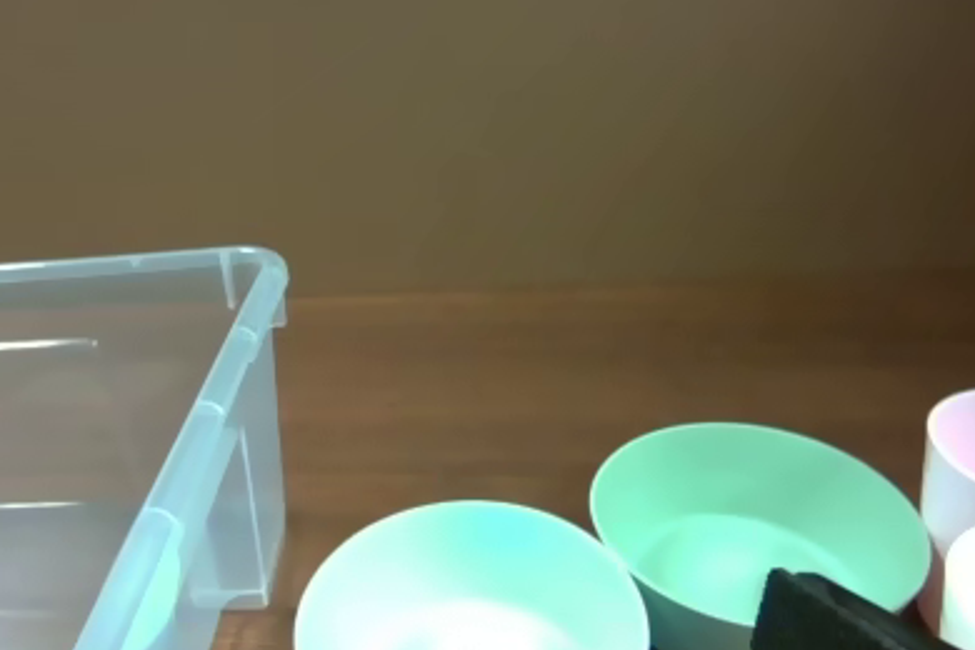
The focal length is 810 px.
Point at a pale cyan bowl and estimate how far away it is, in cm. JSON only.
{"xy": [473, 621], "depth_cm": 32.6}
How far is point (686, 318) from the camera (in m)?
0.557
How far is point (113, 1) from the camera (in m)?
0.559
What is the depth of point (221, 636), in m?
0.333
